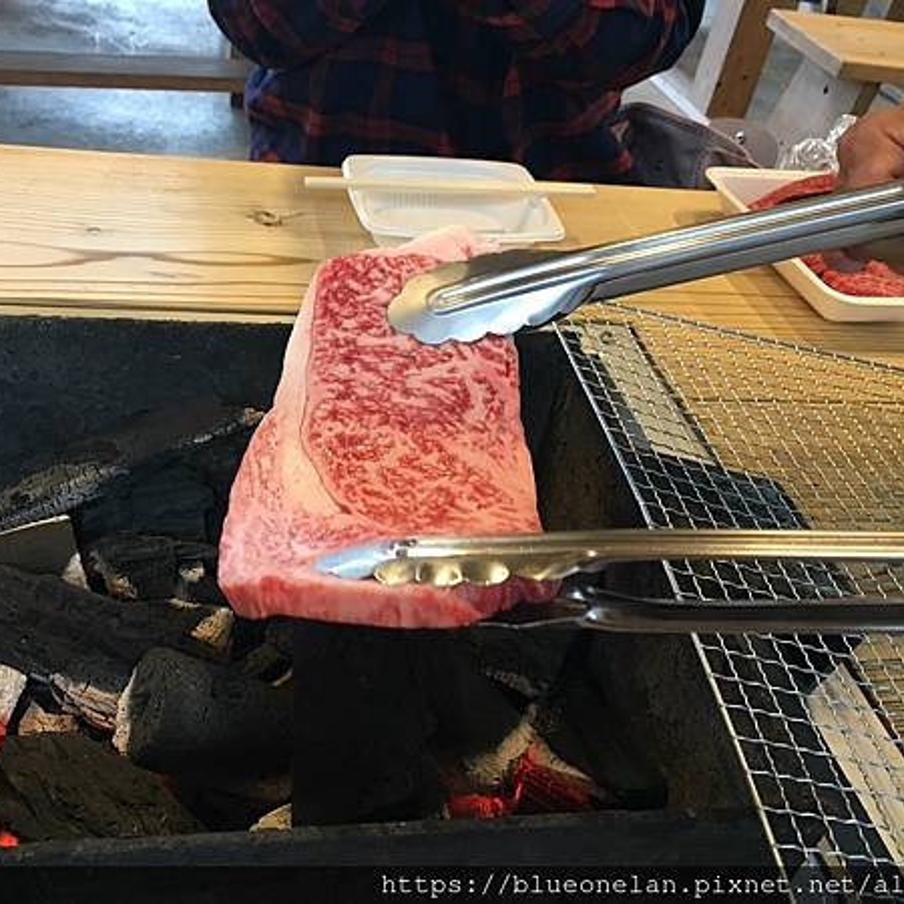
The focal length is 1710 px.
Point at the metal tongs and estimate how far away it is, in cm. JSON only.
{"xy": [637, 264], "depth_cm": 79.2}
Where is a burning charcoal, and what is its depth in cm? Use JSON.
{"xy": [61, 479], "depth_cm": 90.4}
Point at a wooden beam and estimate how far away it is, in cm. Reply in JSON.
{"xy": [67, 71], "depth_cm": 194.2}
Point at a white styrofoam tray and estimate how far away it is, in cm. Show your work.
Pixel: (448, 207)
Endpoints: (352, 189), (557, 215)
Size in the image = √((557 − 352)² + (215 − 189)²) = 207 px
Physical size ≈ 13.5 cm
Depth = focal length × physical size ÷ size in the image = 1710 × 13.5 ÷ 207 = 111.5 cm
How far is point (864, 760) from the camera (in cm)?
75.7
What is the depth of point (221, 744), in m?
0.831
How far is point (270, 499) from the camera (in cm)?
79.0
